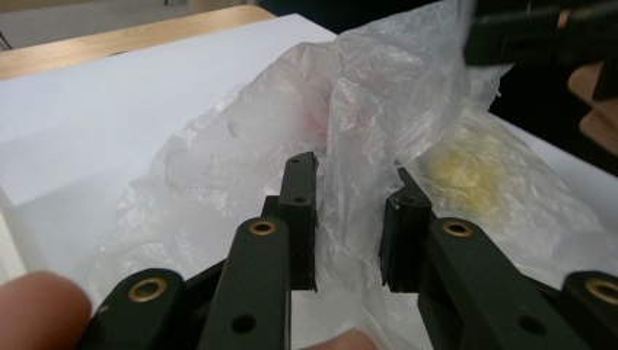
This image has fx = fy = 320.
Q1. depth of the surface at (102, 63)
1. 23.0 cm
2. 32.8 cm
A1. 2

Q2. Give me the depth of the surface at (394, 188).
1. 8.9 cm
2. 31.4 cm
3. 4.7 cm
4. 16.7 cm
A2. 1

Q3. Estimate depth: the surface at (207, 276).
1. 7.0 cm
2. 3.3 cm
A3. 1

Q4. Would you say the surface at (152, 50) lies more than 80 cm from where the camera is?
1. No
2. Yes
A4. 1

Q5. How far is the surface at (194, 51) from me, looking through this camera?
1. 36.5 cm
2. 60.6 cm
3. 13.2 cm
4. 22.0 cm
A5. 1

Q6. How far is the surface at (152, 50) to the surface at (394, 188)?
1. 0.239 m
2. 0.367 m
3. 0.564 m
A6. 2

